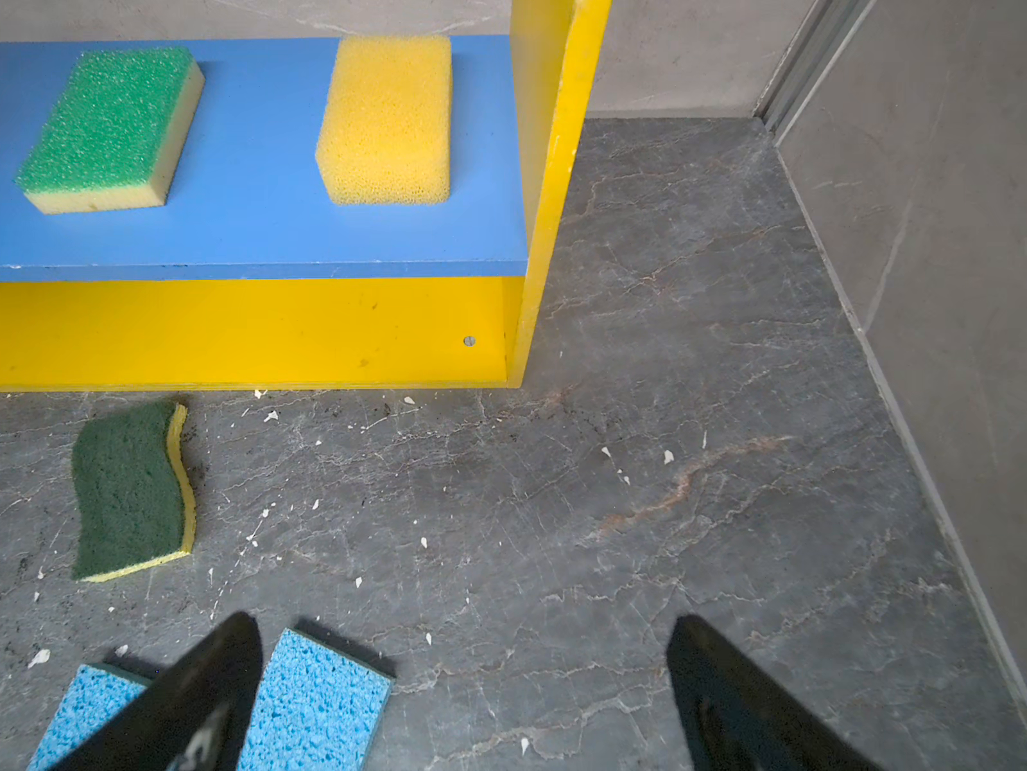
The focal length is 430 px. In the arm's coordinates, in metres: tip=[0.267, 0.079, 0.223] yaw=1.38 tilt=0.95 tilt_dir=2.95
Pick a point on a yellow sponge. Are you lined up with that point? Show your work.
Yellow sponge: at (384, 140)
Spot straight below the gripper: (474, 633)
Error right in the image ≈ -0.049 m
Error up in the image ≈ 0.221 m
Image right, in the arm's axes = (cos(yaw), sin(yaw)) = (cos(1.38), sin(1.38)) = (0.190, 0.982)
Image up, in the arm's axes = (-sin(yaw), cos(yaw)) = (-0.982, 0.190)
Move = error right × image right + error up × image up = -0.049 × (0.190, 0.982) + 0.221 × (-0.982, 0.190) = (-0.226, -0.006) m
Goal = tip + move = (0.267, 0.079) + (-0.226, -0.006) = (0.041, 0.073) m
Length of the move = √((-0.226)² + (-0.006)²) = 0.226 m
Lined up (within 0.02 m)? 0.226 ≥ 0.02, so no
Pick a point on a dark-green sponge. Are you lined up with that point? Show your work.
Dark-green sponge: at (131, 486)
Spot straight below the gripper: (474, 633)
Error right in the image ≈ -0.240 m
Error up in the image ≈ 0.084 m
Image right, in the arm's axes = (cos(yaw), sin(yaw)) = (cos(1.38), sin(1.38)) = (0.190, 0.982)
Image up, in the arm's axes = (-sin(yaw), cos(yaw)) = (-0.982, 0.190)
Move = error right × image right + error up × image up = -0.240 × (0.190, 0.982) + 0.084 × (-0.982, 0.190) = (-0.128, -0.220) m
Goal = tip + move = (0.267, 0.079) + (-0.128, -0.220) = (0.139, -0.141) m
Length of the move = √((-0.128)² + (-0.220)²) = 0.255 m
Lined up (within 0.02 m)? 0.255 ≥ 0.02, so no
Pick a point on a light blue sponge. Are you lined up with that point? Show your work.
Light blue sponge: at (102, 692)
Spot straight below the gripper: (474, 633)
Error right in the image ≈ -0.222 m
Error up in the image ≈ -0.031 m
Image right, in the arm's axes = (cos(yaw), sin(yaw)) = (cos(1.38), sin(1.38)) = (0.190, 0.982)
Image up, in the arm's axes = (-sin(yaw), cos(yaw)) = (-0.982, 0.190)
Move = error right × image right + error up × image up = -0.222 × (0.190, 0.982) + (-0.031) × (-0.982, 0.190) = (-0.012, -0.224) m
Goal = tip + move = (0.267, 0.079) + (-0.012, -0.224) = (0.255, -0.145) m
Length of the move = √((-0.012)² + (-0.224)²) = 0.224 m
Lined up (within 0.02 m)? 0.224 ≥ 0.02, so no
